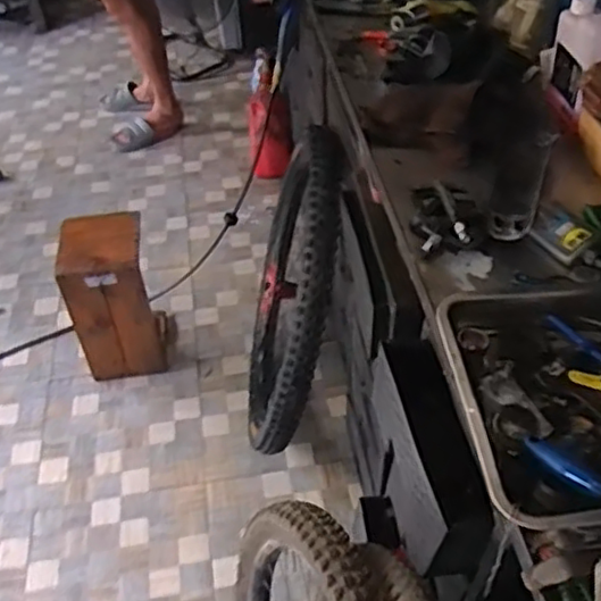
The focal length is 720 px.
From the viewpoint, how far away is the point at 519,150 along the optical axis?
43.84 inches

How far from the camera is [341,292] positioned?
1.941 meters

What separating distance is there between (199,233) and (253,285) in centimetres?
29.9

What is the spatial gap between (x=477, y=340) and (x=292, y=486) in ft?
3.299

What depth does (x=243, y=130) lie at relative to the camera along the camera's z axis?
2759mm

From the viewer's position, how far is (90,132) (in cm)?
271.1

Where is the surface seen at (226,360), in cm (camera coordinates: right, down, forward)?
(-20.3, 16.8, 200.4)

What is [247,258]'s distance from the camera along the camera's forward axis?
2.299m

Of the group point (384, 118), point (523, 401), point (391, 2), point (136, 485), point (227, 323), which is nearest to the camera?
point (523, 401)

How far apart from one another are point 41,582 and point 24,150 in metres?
1.737

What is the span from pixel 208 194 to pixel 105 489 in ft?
3.548

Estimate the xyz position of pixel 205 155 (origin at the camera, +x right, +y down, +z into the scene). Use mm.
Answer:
(-343, -524, 2646)

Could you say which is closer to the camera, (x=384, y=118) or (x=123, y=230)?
(x=384, y=118)

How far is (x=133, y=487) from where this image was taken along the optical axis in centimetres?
171.4

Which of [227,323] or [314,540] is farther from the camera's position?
[227,323]

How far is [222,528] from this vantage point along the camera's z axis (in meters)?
1.616

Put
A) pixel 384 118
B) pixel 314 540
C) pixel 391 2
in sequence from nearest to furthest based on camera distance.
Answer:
pixel 314 540 → pixel 384 118 → pixel 391 2

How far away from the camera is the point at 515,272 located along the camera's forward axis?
928mm

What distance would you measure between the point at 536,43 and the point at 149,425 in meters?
1.236

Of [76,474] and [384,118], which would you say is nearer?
[384,118]

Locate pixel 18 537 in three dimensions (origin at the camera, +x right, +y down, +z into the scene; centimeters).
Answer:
(-62.9, 53.2, 162.3)

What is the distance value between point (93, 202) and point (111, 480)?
1154mm

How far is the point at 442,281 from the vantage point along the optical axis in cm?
95.0
